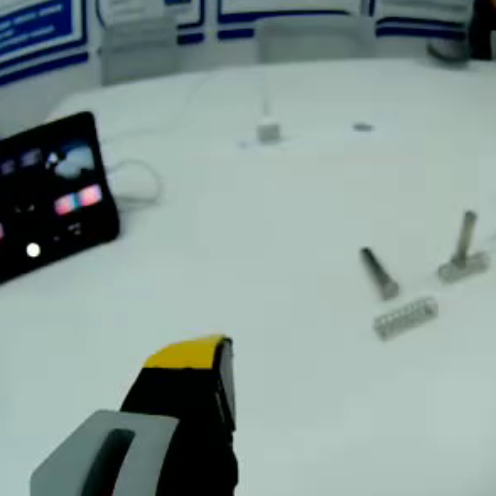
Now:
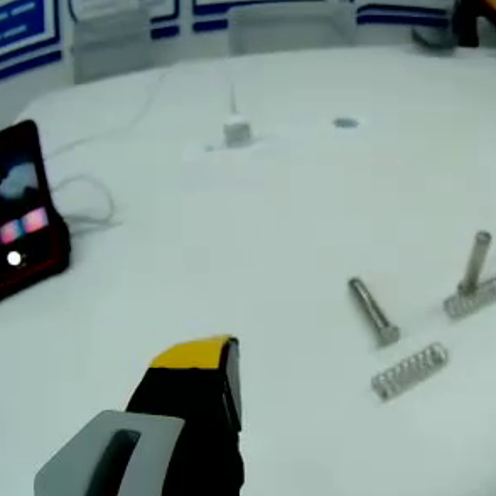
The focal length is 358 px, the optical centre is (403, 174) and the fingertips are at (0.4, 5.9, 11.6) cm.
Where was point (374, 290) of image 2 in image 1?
[380, 256]
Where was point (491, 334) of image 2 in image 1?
[480, 297]
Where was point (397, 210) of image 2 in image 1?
[404, 197]
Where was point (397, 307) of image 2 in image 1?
[398, 270]
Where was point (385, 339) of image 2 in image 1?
[387, 294]
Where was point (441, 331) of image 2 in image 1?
[435, 290]
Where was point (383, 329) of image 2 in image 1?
[386, 286]
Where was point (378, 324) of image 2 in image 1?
[383, 282]
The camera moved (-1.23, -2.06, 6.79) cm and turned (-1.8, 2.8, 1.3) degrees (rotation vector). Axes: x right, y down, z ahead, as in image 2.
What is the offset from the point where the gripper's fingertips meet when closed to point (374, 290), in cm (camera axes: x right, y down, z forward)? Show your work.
In image 1: (380, 256)
Lens distortion: small
With the camera's turn undone = (380, 256) rotated by (1.8, -2.8, -1.3) degrees = (364, 245)
Disparity in y = 245 - 290 = -45 px
Pixels from centre = 245 - 174 = 71 px
Depth = (focal length * move down - pixels from centre * move ahead) / disparity = (358 * (-2.06) - 71 * 6.79) / (-45) = (-737.48 - 482.09) / (-45) = -1219.57 / (-45) = 27.1 cm
Right of the camera ≈ -2.3 cm
Down from the camera ≈ 9.1 cm
Offset = (right, down, depth) - fingertips = (-2.3, 9.1, 27.1) - (0.4, 5.9, 11.6) = (-2.7, 3.2, 15.5) cm
Would the fingertips close on that exact spot? no
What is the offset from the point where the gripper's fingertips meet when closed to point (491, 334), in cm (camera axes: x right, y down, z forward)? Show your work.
In image 1: (480, 297)
Lens distortion: too large to triangulate
Depth by eye ≈ 23.9 cm
Right of the camera ≈ 6.5 cm
Down from the camera ≈ 11.8 cm
Offset = (right, down, depth) - fingertips = (6.5, 11.8, 23.9) - (0.4, 5.9, 11.6) = (6.1, 5.9, 12.3) cm
Would the fingertips close on that exact spot? no
